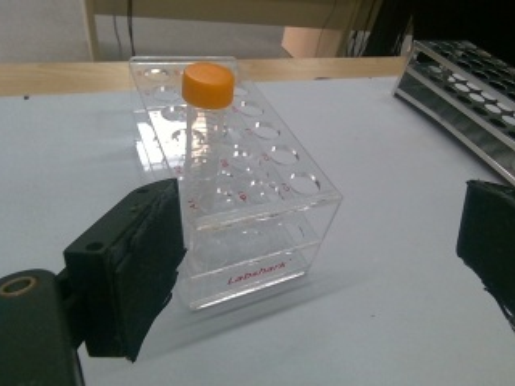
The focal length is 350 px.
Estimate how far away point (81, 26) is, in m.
1.914
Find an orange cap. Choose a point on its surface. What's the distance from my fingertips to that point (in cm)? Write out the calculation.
Where the fingertips would meet: pixel (316, 212), depth ≈ 11.2 cm
Orange cap: pixel (208, 87), depth ≈ 13.6 cm
Ahead = object depth − fingertip depth = 13.6 − 11.2 = 2.4 cm
Right of the fingertips ≈ -4.0 cm
Down from the fingertips ≈ -4.8 cm
Total distance = √(ahead² + right² + down²) = √(2.4² + (-4.0)² + (-4.8)²) = 6.7 cm
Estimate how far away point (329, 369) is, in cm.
18.6
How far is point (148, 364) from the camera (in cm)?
16.9
